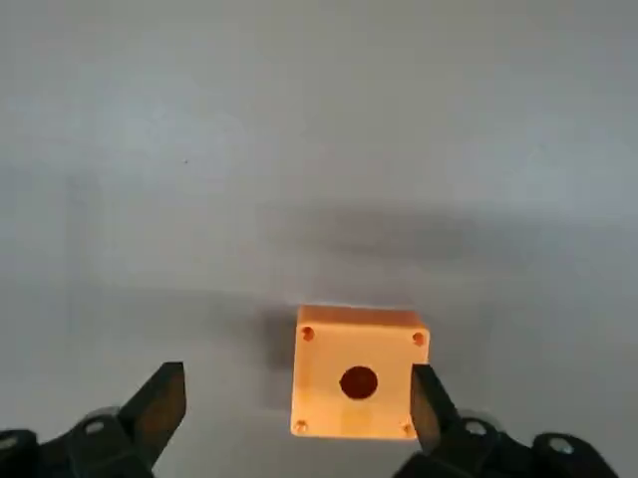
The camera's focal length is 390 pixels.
From the viewpoint of this photo, the point at x=533, y=330 is 0.255 meters away.
From the lens, the orange button box at pixel x=359, y=372 is about 0.222 meters away.
The range from the camera to the point at x=594, y=168 is 0.240 meters.
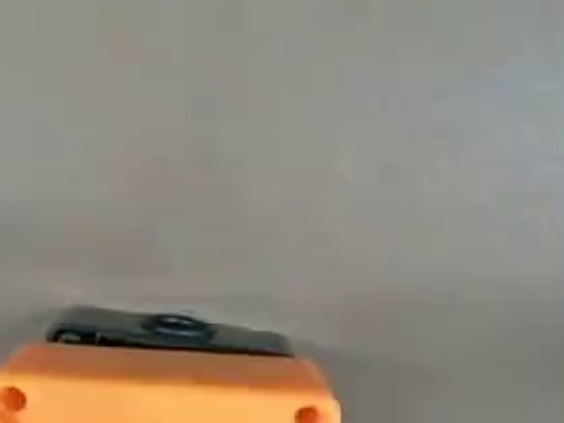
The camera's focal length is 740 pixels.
From the viewpoint of this photo, the point at x=551, y=200 is 0.240 meters away.
From the lens, the point at x=417, y=12 is about 0.234 meters away.
The range from the camera to the point at x=454, y=177 is 0.237 meters.
